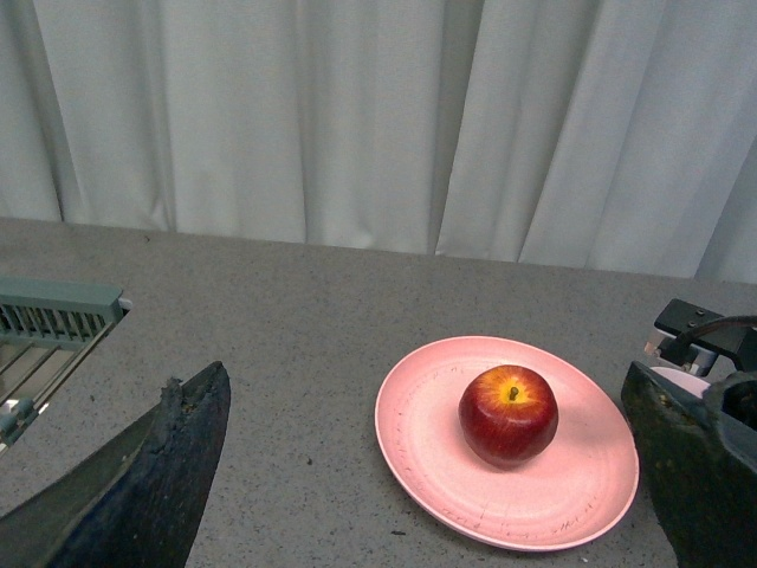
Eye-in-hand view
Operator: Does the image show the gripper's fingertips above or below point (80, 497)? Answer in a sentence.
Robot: In the image, the gripper's fingertips are above point (80, 497).
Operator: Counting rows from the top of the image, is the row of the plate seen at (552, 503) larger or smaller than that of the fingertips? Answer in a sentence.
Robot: The row number is larger for the plate seen at (552, 503).
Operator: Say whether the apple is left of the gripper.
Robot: no
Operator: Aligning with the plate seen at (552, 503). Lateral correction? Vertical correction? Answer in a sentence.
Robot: That's 13.3 cm to the right and 27.3 cm down.
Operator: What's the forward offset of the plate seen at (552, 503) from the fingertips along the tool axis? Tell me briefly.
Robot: 16.5 cm.
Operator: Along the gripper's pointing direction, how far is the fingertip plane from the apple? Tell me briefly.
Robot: Still 20.2 cm.
